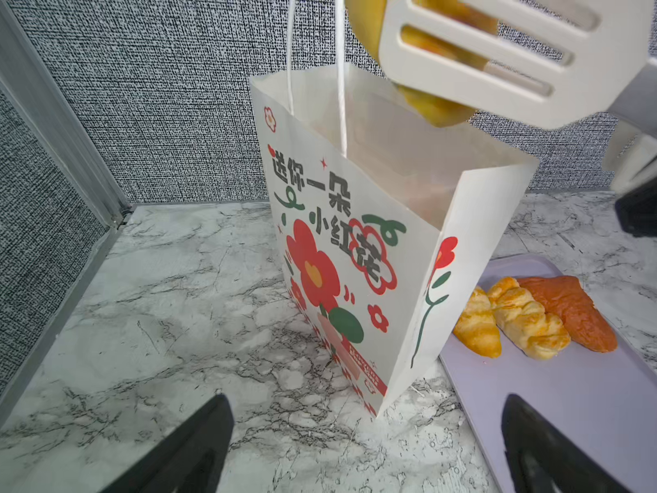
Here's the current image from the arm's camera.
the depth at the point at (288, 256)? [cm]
33.1cm

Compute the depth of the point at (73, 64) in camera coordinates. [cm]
45.3cm

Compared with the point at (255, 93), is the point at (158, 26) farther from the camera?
yes

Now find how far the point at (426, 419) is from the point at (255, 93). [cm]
35.2cm

